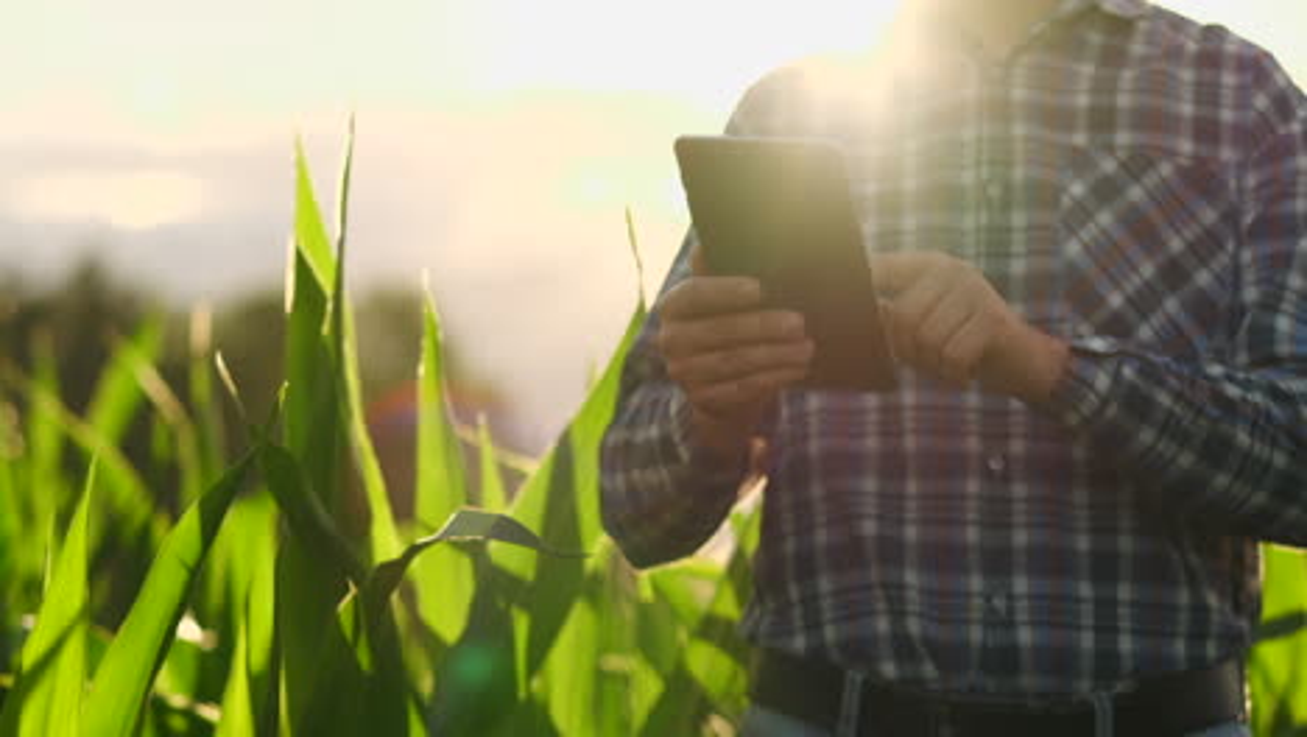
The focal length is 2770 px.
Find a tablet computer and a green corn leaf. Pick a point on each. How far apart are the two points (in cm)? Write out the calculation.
Tablet computer: pixel (791, 244), depth ≈ 179.7 cm
Green corn leaf: pixel (353, 383), depth ≈ 192.9 cm
Gap across the image ≈ 31.2 cm
Depth gap = 192.9 − 179.7 = 13.2 cm
Distance = √(gap across the image² + depth gap²) = √(31.2² + 13.2²) = 33.9 cm
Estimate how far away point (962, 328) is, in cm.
180.3
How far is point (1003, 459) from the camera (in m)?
2.061
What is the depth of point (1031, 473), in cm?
205.2
